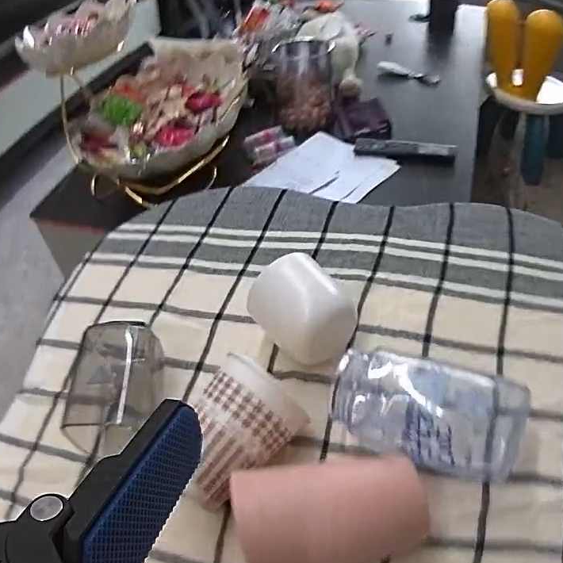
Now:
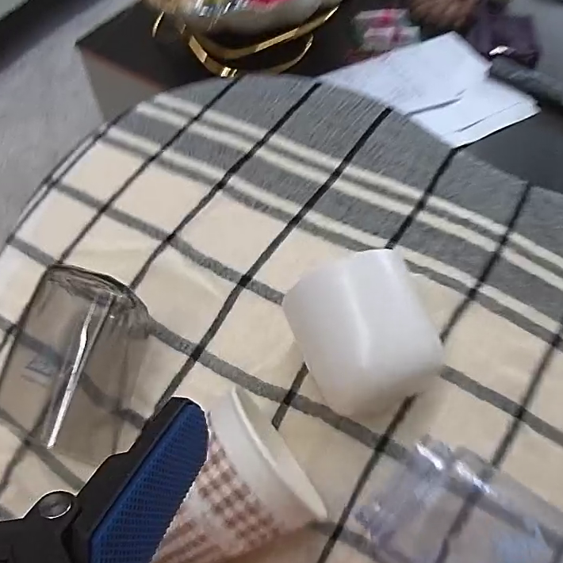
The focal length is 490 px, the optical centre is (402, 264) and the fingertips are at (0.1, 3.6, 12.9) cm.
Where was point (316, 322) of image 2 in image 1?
[271, 301]
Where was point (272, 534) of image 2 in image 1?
[280, 433]
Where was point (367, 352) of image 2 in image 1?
[308, 305]
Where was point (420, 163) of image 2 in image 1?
[314, 216]
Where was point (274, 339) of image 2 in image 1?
[250, 340]
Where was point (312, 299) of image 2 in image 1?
[264, 289]
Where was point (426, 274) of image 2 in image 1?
[336, 277]
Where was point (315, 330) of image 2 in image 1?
[271, 308]
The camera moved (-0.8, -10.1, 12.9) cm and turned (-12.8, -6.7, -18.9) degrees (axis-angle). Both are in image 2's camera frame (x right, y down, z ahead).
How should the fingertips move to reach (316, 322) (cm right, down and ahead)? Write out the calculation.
Same point in image 1: (271, 301)
Lens distortion: small
With the camera's turn undone = (271, 301) rotated by (12.8, 6.7, 18.9) degrees = (341, 158)
Parallax in y = 158 - 322 = -164 px
Pixels from centre = 158 - 264 = -106 px
Depth = (focal length · move down - pixels from centre · move ahead) / parallax = (490 · (-10.1) - (-106) · 12.9) / (-164) = (-4949 - (-1367.4)) / (-164) = -3581.6 / (-164) = 21.8 cm
Right of the camera = (x - centre x) · depth / focal length = (316 - 402) · 21.8 / 490 = -3.8 cm
Down from the camera = (y - centre y) · depth / focal length = (322 - 264) · 21.8 / 490 = 2.6 cm
Offset = (right, down, depth) - fingertips = (-3.8, 2.6, 21.8) - (0.1, 3.6, 12.9) = (-3.9, -1.0, 8.9) cm
Between the fingers? no
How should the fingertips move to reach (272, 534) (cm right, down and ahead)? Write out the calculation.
Same point in image 1: (280, 433)
Lens distortion: too large to triangulate
Depth ≈ 17.7 cm
Right of the camera ≈ -5.4 cm
Down from the camera ≈ 11.3 cm
Offset = (right, down, depth) - fingertips = (-5.4, 11.3, 17.7) - (0.1, 3.6, 12.9) = (-5.5, 7.7, 4.8) cm
Between the fingers? no
